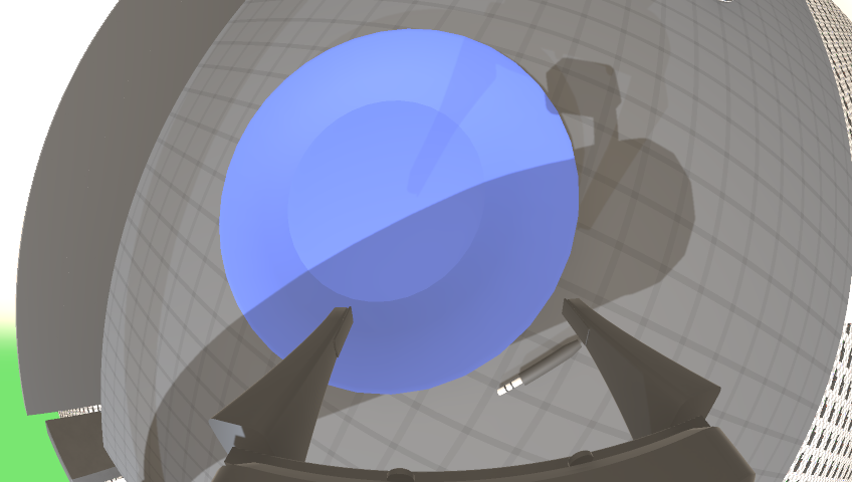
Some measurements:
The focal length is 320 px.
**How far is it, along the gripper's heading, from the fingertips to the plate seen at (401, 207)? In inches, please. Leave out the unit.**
2.1

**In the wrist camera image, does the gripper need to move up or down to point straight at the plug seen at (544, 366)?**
down

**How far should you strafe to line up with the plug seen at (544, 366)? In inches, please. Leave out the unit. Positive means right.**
+1.7

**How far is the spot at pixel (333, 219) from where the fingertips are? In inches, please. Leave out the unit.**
3.7

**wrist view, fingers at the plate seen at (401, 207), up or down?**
up

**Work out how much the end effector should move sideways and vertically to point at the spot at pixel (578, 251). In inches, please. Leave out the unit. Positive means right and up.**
[+2.5, +0.7]

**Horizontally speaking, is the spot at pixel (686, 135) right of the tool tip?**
yes

